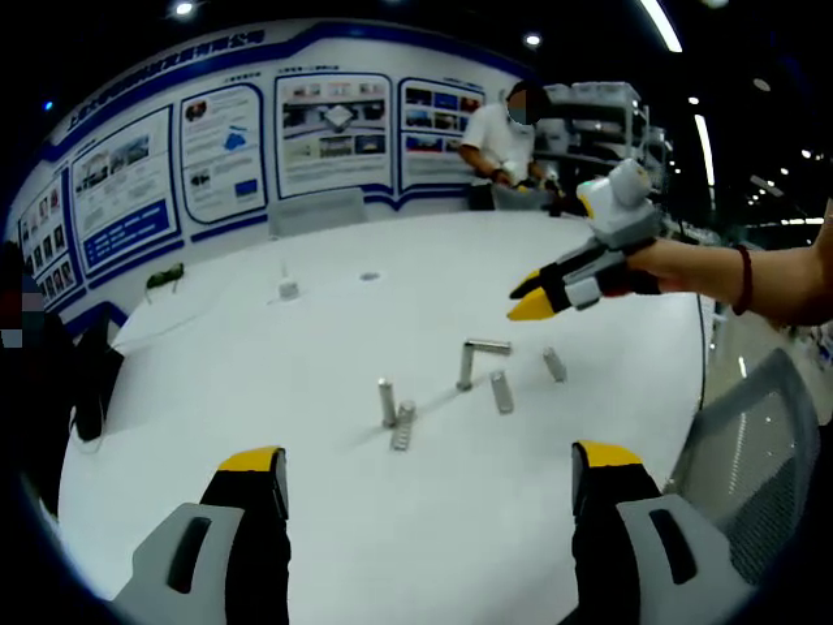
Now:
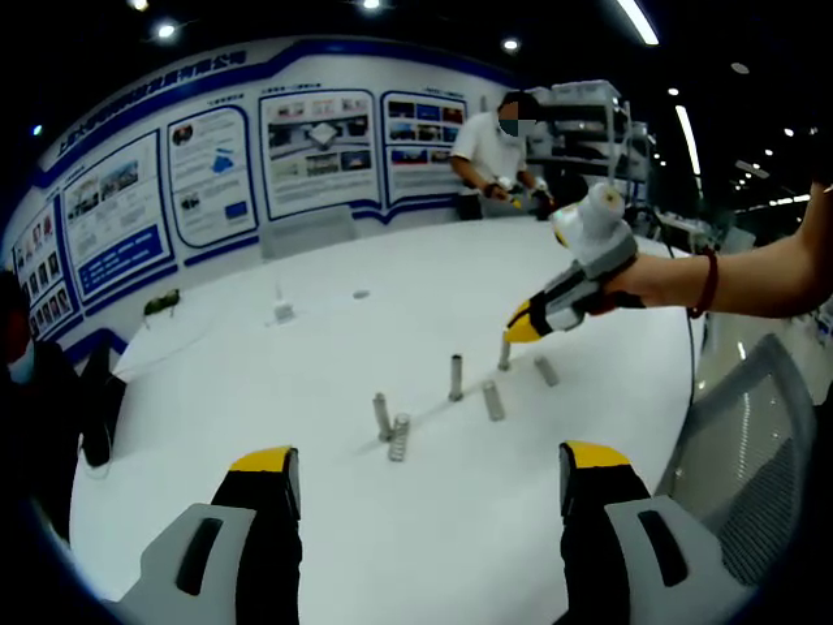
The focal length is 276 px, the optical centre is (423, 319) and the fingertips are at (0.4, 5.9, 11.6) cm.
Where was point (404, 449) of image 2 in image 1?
[408, 437]
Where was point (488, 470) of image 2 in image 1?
[494, 465]
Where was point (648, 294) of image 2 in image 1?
[669, 278]
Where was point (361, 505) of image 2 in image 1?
[359, 496]
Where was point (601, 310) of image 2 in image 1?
[615, 293]
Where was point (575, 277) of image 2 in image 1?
[594, 251]
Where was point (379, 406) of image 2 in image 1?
[385, 392]
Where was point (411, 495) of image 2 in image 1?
[413, 487]
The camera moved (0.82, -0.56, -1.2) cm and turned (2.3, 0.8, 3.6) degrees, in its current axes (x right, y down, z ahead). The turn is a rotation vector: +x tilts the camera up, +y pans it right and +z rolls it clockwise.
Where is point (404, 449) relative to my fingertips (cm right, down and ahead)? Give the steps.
Match in image 1: (408, 437)
Lens distortion: small
With the camera's turn undone = (408, 437) rotated by (-2.3, -0.8, -3.6) degrees = (412, 451)
Shift in x = 412 − 404 = 8 px, too small to triangulate
Estimated depth ≈ 24.9 cm
Right of the camera ≈ -1.9 cm
Down from the camera ≈ 12.7 cm
From the fingertips = (right, down, depth) − fingertips = (-1.9, 12.7, 24.9) − (0.4, 5.9, 11.6) = (-2.3, 6.8, 13.3) cm
Would the fingertips close on that exact spot? no
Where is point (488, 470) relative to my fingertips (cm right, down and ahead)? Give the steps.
Match in image 1: (494, 465)
Lens distortion: too large to triangulate
Estimated depth ≈ 22.1 cm
Right of the camera ≈ 6.0 cm
Down from the camera ≈ 13.9 cm
From the fingertips = (right, down, depth) − fingertips = (6.0, 13.9, 22.1) − (0.4, 5.9, 11.6) = (5.6, 8.0, 10.5) cm
Would the fingertips close on that exact spot? no
